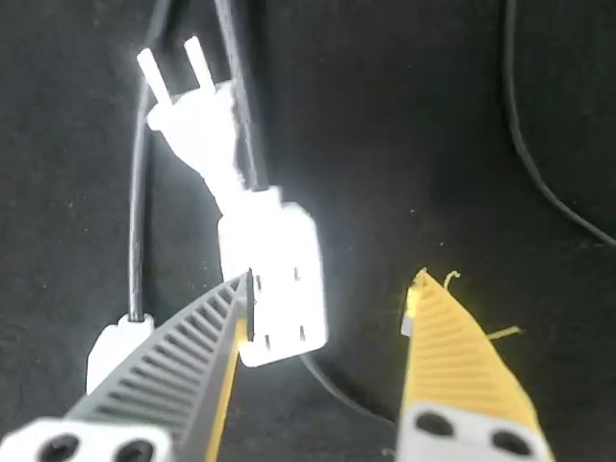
the plug at (187,110) observed depth ... 123 millimeters
the socket at (274,278) distance to camera ... 145 millimeters
distance camera to the point at (13,280) ... 154 millimeters
excess range of the point at (575,423) relative to the point at (469,151) ... 55 millimeters
measured depth of the point at (588,244) ... 154 millimeters
depth at the point at (205,125) ... 124 millimeters
depth at the point at (595,434) ... 196 millimeters
the point at (13,280)–the point at (575,423) distance ... 236 millimeters
